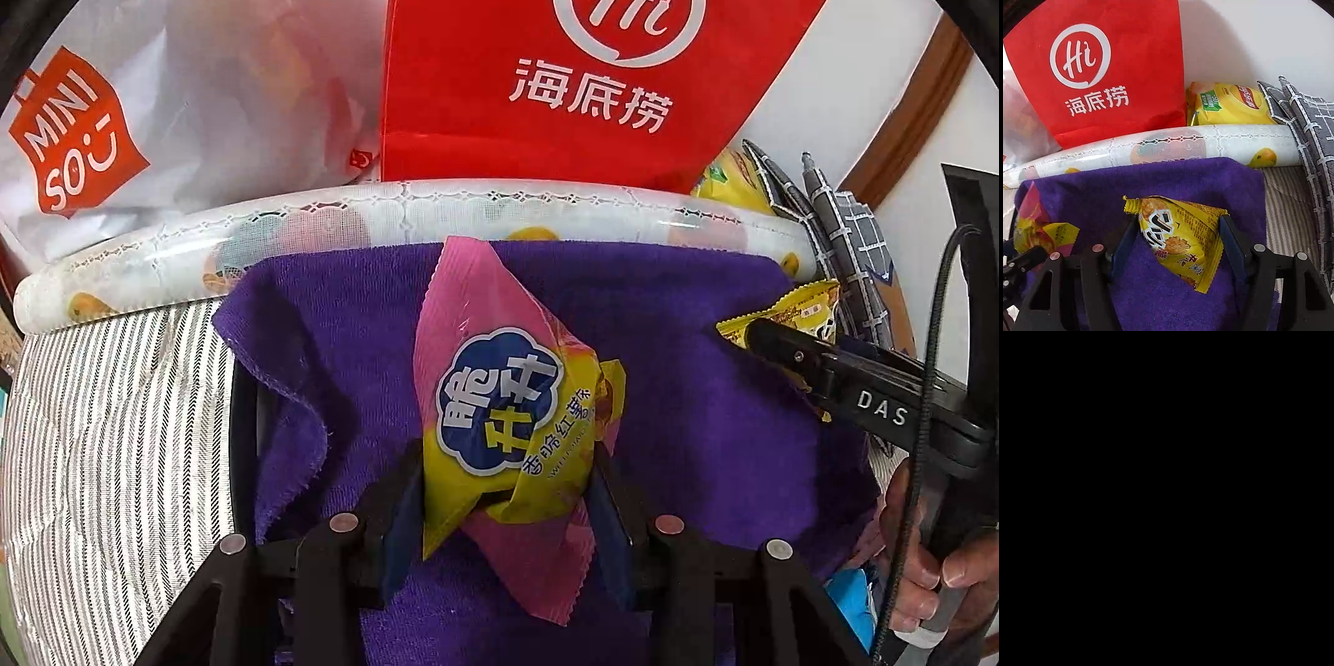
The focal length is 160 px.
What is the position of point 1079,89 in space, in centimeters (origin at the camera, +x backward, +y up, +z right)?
(-15.5, 9.6, -11.1)

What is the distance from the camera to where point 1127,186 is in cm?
17.8

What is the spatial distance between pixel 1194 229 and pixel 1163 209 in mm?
22

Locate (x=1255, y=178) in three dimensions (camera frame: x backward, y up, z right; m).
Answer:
(-0.149, -0.013, 0.093)

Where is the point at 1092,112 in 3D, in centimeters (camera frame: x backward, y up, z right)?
(-18.4, 7.2, -10.2)

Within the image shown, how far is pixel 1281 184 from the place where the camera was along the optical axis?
17.4cm

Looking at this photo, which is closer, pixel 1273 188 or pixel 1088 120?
pixel 1273 188

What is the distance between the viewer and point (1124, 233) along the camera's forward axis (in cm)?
8.0

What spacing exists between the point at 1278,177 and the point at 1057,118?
1.103 feet

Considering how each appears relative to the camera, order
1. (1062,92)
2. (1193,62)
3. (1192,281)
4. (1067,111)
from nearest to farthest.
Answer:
(1192,281), (1062,92), (1067,111), (1193,62)

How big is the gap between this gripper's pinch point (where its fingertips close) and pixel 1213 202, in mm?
49

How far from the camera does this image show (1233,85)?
24.0 cm

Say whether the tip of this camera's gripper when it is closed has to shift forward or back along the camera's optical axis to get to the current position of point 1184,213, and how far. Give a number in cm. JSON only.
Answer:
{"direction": "back", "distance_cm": 3.8}

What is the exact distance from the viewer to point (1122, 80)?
0.15 m

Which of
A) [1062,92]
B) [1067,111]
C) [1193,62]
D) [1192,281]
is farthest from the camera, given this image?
[1193,62]

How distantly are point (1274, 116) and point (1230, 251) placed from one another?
22.9 centimetres

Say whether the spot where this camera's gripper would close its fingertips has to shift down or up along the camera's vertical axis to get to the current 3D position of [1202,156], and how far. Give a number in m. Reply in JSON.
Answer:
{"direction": "up", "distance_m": 0.055}

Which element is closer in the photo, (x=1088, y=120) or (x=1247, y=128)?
(x=1247, y=128)

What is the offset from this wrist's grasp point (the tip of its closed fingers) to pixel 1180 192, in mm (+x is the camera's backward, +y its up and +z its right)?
(-45, 15, 4)

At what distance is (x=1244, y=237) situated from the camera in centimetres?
7.3

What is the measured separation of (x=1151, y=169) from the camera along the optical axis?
0.17 metres

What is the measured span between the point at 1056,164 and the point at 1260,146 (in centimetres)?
26.9

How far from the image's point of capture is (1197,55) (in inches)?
8.96

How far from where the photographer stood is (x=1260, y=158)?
166 millimetres

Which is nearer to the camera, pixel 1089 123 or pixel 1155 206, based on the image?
pixel 1155 206

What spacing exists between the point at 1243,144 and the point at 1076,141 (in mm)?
244

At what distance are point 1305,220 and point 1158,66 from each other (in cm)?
25.8
